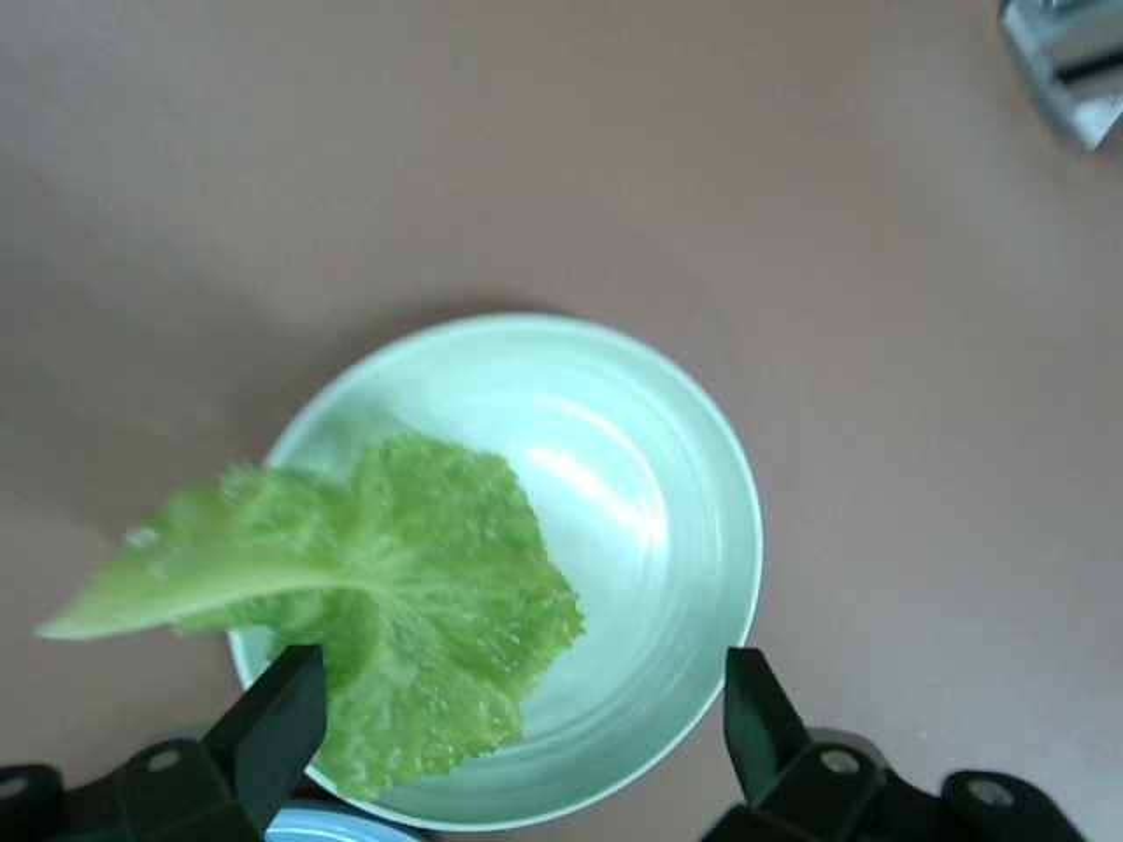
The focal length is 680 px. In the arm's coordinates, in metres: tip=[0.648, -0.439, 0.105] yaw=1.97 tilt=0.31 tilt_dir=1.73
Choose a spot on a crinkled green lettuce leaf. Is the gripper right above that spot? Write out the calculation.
Crinkled green lettuce leaf: at (413, 606)
Where the gripper would land: (466, 560)
Gap right in the image ≈ -0.021 m
Gap up in the image ≈ -0.013 m
Image right, in the arm's axes = (cos(yaw), sin(yaw)) = (cos(1.97), sin(1.97)) = (-0.389, 0.921)
Image up, in the arm's axes = (-sin(yaw), cos(yaw)) = (-0.921, -0.389)
Move = gap right × image right + gap up × image up = -0.021 × (-0.389, 0.921) + (-0.013) × (-0.921, -0.389) = (0.020, -0.014) m
New position = tip + move = (0.648, -0.439) + (0.020, -0.014) = (0.668, -0.453) m
Length of the move = √(0.020² + (-0.014)²) = 0.024 m
Lined up (within 0.02 m)? 0.024 ≥ 0.02, so no
